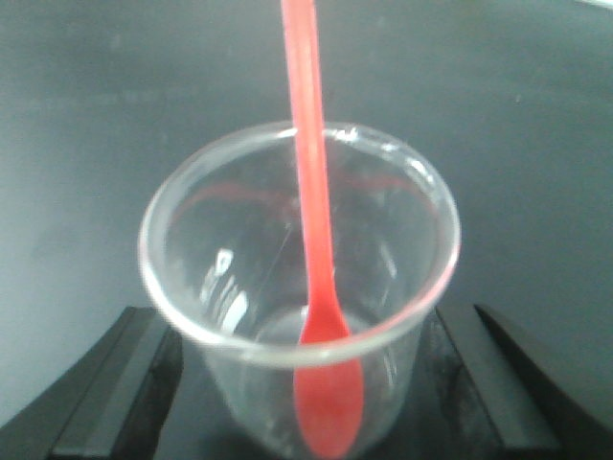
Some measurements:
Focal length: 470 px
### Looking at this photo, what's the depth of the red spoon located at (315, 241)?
Somewhere near 10.3cm.

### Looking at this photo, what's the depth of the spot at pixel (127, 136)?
Somewhere near 23.2cm.

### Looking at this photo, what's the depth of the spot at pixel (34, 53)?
Somewhere near 28.8cm.

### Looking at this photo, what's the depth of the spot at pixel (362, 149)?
Somewhere near 15.1cm.

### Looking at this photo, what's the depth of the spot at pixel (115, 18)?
Somewhere near 31.9cm.

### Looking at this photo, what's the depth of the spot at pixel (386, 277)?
Somewhere near 15.4cm.

